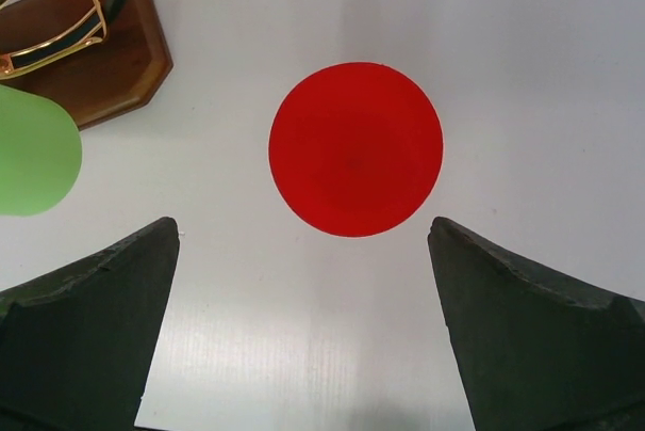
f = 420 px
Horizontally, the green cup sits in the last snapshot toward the left.
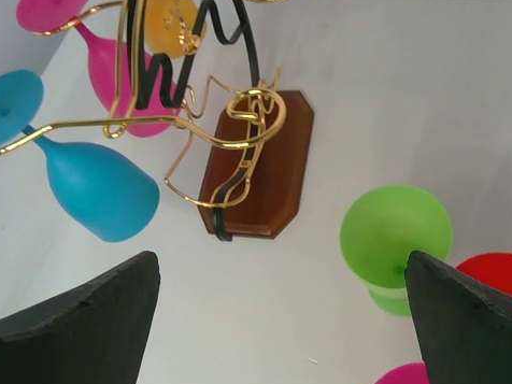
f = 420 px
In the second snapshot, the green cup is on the right.
